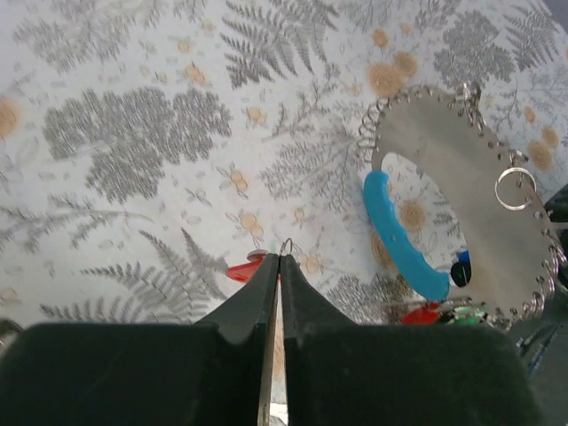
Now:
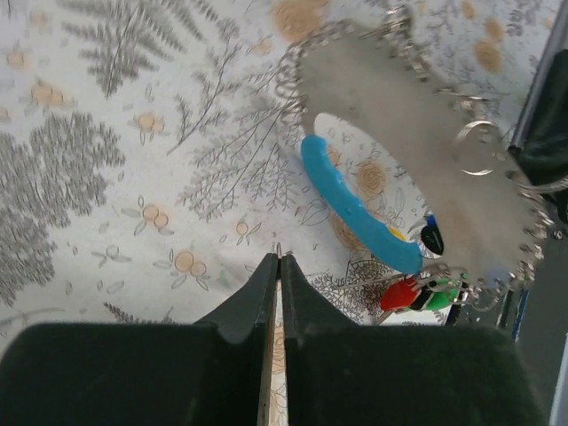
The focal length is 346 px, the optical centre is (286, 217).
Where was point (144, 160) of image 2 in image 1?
[244, 139]
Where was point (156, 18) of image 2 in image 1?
[283, 48]
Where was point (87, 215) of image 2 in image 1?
[192, 162]
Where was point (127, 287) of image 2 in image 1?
[202, 224]
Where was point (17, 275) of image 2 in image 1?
[132, 185]
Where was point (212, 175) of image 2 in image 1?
[289, 167]
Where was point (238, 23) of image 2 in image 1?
[340, 68]
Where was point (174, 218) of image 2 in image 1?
[251, 187]
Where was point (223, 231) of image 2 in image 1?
[284, 210]
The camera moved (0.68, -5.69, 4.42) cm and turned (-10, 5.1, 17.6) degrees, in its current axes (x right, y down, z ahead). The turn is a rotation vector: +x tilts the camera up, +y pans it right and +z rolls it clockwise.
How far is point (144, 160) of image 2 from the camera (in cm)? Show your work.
In image 1: (244, 139)
Lens distortion: small
Without the rotation = (244, 139) rotated by (10, -5.1, -17.6) degrees = (177, 94)
Shift in y = 94 - 160 = -66 px
Pixels from centre = 94 - 217 = -123 px
Depth = (focal length * move down - pixels from centre * move ahead) / shift = (346 * (-5.69) - (-123) * 4.42) / (-66) = (-1968.74 - (-543.66)) / (-66) = -1425.08 / (-66) = 21.6 cm
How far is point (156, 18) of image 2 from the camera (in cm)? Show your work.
In image 1: (283, 48)
Lens distortion: small
Without the rotation = (283, 48) rotated by (10, -5.1, -17.6) degrees = (183, -21)
Shift in y = -21 - 18 = -39 px
Pixels from centre = -21 - 217 = -238 px
Depth = (focal length * move down - pixels from centre * move ahead) / shift = (346 * (-5.69) - (-238) * 4.42) / (-39) = (-1968.74 - (-1051.96)) / (-39) = -916.78 / (-39) = 23.5 cm
